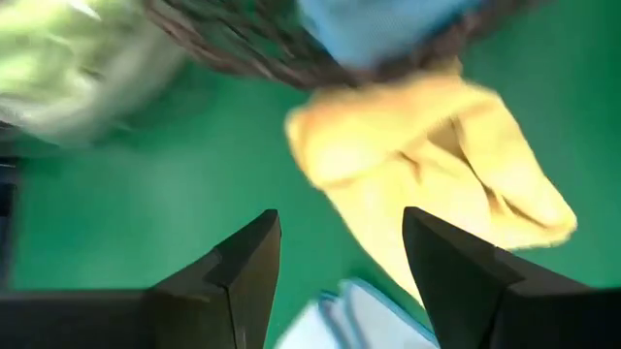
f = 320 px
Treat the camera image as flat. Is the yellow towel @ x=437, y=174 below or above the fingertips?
In the camera image, the yellow towel @ x=437, y=174 is above the fingertips.
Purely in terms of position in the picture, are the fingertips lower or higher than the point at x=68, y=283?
The fingertips are higher in the picture.
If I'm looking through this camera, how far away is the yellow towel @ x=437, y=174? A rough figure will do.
9 inches, roughly.
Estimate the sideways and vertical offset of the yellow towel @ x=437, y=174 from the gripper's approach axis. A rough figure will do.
It's 3 inches to the right and 1 inch down.
